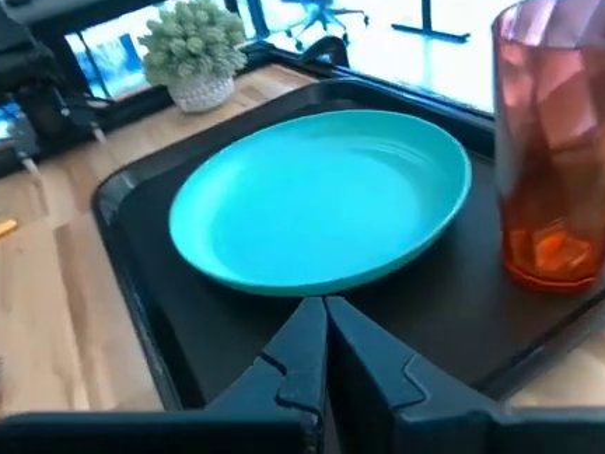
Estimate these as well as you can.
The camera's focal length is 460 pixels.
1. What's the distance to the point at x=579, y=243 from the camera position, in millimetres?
It's about 264 mm away.
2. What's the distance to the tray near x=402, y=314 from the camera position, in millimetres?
It's about 308 mm away.
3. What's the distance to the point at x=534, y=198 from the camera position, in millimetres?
It's about 255 mm away.
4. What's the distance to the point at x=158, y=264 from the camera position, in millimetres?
It's about 404 mm away.
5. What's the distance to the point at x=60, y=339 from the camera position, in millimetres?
It's about 355 mm away.
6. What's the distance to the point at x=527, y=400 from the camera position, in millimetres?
It's about 246 mm away.
